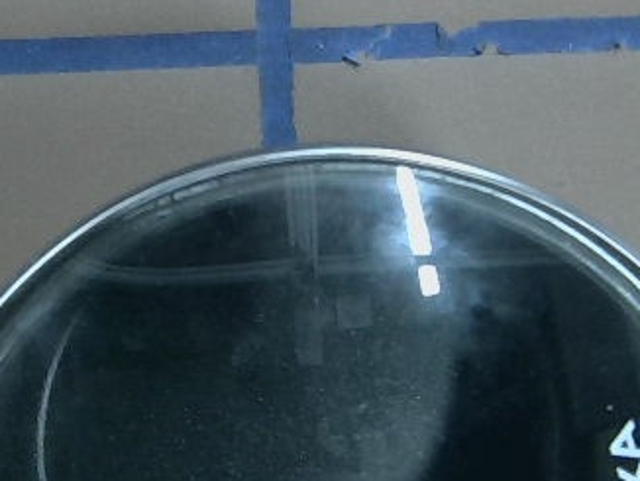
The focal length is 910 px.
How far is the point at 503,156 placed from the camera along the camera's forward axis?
270mm

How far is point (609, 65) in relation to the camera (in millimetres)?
271

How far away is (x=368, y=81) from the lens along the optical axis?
0.263 metres

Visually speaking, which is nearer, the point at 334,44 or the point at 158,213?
the point at 158,213

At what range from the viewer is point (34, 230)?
0.256 meters

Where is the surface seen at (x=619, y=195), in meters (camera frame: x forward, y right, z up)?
(0.275, 0.087, 0.013)

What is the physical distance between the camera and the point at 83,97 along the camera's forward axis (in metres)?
0.254

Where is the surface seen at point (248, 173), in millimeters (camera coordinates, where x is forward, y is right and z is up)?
(224, -18, 16)

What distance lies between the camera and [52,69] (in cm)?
25.3

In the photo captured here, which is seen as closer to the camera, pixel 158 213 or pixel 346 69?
pixel 158 213

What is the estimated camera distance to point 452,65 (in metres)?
0.266

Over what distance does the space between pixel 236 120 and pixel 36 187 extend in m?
0.060

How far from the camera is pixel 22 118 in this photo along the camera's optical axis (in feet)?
0.830

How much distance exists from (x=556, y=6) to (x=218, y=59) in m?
0.098

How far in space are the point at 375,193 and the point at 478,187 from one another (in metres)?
0.024

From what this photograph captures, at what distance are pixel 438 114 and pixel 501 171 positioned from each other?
2.5 centimetres

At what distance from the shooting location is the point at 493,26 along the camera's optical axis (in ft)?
0.874

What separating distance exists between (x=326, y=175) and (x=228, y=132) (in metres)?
0.046

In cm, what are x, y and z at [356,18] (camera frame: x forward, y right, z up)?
(26.1, 1.0, 6.3)
